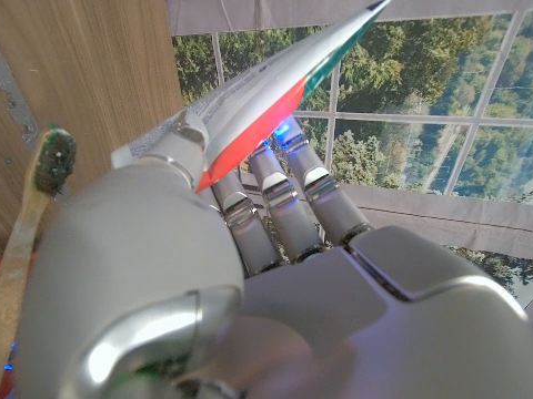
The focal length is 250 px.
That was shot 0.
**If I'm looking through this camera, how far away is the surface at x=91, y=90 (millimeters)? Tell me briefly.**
315 mm.

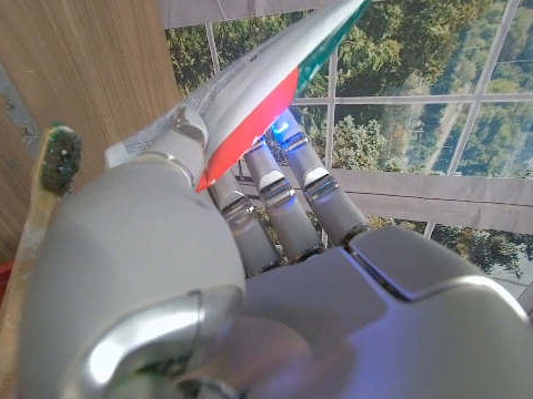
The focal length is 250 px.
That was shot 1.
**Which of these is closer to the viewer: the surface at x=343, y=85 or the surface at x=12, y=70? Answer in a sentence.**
It looks like the surface at x=12, y=70 is nearer.

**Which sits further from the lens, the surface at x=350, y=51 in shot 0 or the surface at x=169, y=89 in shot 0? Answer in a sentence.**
The surface at x=169, y=89 in shot 0 is deeper.

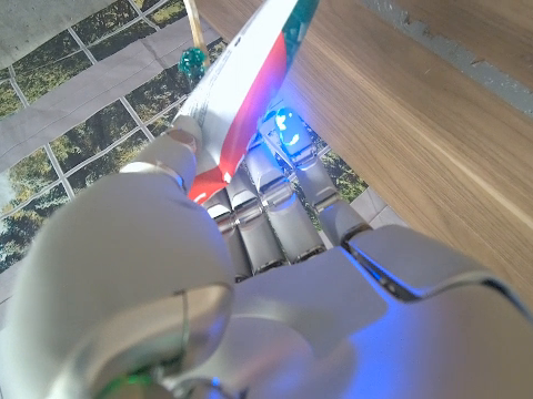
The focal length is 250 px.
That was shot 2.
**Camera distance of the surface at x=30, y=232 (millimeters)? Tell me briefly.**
About 493 mm.

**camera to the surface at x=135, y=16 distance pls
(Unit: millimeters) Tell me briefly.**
767 mm.

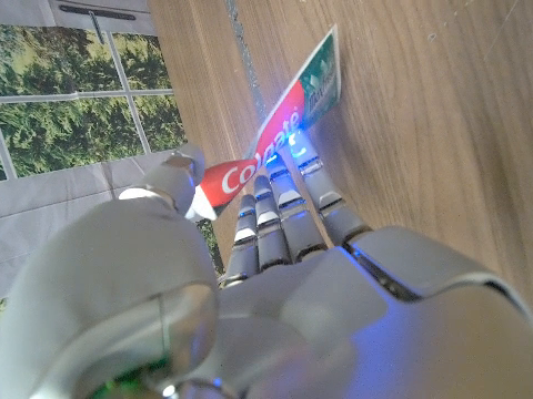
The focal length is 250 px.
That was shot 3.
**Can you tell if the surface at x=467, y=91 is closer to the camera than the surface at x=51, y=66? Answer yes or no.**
yes

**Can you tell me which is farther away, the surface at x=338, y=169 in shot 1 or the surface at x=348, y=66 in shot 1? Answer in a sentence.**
The surface at x=338, y=169 in shot 1 is more distant.

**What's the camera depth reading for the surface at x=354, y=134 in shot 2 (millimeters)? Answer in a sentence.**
It's about 456 mm away.

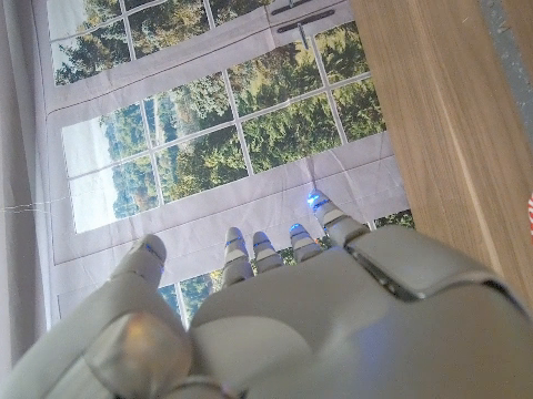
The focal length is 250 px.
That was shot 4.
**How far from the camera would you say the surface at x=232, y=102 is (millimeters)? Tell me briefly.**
Estimated at 538 mm.

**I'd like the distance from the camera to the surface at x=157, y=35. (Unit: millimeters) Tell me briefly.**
Estimated at 587 mm.

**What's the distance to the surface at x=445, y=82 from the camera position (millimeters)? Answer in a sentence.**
The camera is 315 mm from the surface at x=445, y=82.

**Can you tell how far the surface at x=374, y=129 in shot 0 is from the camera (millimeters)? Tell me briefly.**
Close to 402 mm.

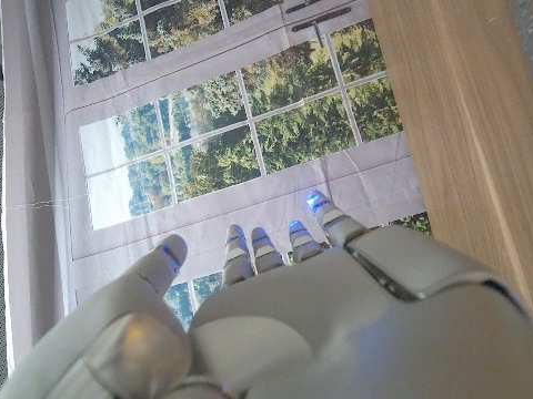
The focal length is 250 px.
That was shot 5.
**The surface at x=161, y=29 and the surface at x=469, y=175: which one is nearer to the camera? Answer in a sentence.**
The surface at x=469, y=175 is the nearer one.

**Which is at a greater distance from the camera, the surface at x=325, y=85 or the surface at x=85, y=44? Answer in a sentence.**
The surface at x=85, y=44 is the more distant one.

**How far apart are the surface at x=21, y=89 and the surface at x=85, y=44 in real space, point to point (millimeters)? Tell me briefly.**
Best guess: 179 mm.

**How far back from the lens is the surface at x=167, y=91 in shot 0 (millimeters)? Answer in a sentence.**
The camera is 444 mm from the surface at x=167, y=91 in shot 0.

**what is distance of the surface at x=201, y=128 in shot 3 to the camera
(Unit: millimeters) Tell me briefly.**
Somewhere near 474 mm.

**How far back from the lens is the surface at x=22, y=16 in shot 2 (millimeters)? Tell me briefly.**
745 mm or so.

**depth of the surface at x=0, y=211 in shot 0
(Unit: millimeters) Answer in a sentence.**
The camera is 245 mm from the surface at x=0, y=211 in shot 0.

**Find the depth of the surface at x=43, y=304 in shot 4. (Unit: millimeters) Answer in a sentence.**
That's 508 mm.

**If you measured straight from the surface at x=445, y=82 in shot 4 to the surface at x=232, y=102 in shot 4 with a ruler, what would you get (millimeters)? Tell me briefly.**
roughly 375 mm

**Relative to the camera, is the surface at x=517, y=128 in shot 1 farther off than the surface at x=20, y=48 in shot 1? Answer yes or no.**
yes

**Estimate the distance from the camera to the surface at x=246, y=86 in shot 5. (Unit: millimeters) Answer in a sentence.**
The surface at x=246, y=86 in shot 5 sits about 543 mm away.

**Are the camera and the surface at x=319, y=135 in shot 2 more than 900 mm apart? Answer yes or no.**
no

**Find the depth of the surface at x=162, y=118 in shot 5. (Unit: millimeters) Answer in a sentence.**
It's about 562 mm away.

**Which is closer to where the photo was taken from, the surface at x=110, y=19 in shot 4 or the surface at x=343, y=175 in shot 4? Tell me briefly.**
Going with the surface at x=343, y=175 in shot 4.

